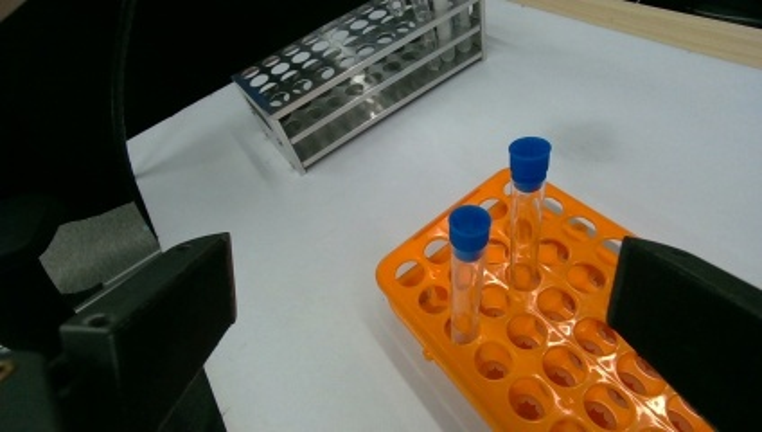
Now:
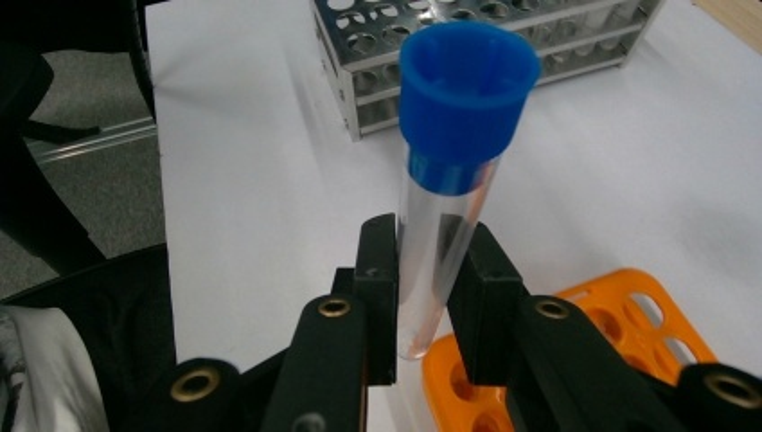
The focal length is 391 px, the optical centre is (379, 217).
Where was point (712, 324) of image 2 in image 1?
[597, 196]
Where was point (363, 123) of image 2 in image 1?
[304, 157]
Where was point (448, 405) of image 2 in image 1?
[399, 294]
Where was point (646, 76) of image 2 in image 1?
[503, 59]
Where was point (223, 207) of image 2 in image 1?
hidden
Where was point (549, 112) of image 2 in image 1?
[440, 106]
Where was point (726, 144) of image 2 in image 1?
[572, 81]
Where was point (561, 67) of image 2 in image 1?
[438, 73]
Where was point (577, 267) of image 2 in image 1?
hidden
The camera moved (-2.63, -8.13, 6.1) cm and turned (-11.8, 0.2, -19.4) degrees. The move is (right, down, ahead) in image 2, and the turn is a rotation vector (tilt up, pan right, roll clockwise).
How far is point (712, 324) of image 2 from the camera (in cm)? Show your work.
Same point in image 1: (597, 196)
Lens distortion: small
With the camera's turn undone = (597, 196) rotated by (11.8, -0.2, 19.4) degrees = (606, 191)
Disparity in y = 191 − 324 = -133 px
Pixels from centre = 191 − 217 = -26 px
Depth = (focal length × move down − pixels from centre × move ahead) / disparity = (391 × (-8.13) − (-26) × 6.1) / (-133) = (-3178.83 − (-158.6)) / (-133) = -3020.23 / (-133) = 22.7 cm
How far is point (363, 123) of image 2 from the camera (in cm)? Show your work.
Same point in image 1: (304, 157)
Lens distortion: small
With the camera's turn undone = (304, 157) rotated by (11.8, -0.2, 19.4) degrees = (338, 48)
Disparity in y = 48 − 123 = -75 px
Pixels from centre = 48 − 217 = -169 px
Depth = (focal length × move down − pixels from centre × move ahead) / disparity = (391 × (-8.13) − (-169) × 6.1) / (-75) = (-3178.83 − (-1030.9)) / (-75) = -2147.93 / (-75) = 28.6 cm
